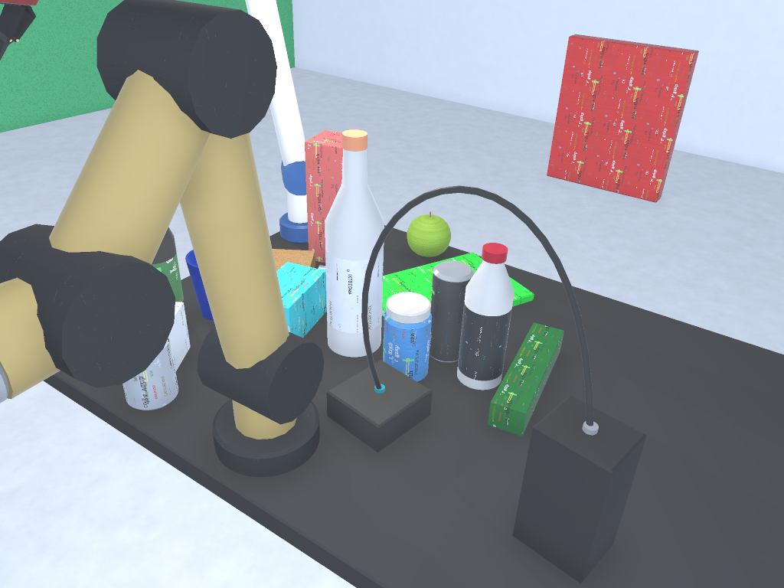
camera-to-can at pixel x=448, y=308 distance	85 centimeters
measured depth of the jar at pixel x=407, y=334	81 centimeters
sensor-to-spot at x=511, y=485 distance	72 centimeters
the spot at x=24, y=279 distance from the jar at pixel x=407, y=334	46 centimeters
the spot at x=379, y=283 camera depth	87 centimeters
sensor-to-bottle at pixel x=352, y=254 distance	82 centimeters
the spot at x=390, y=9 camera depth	441 centimeters
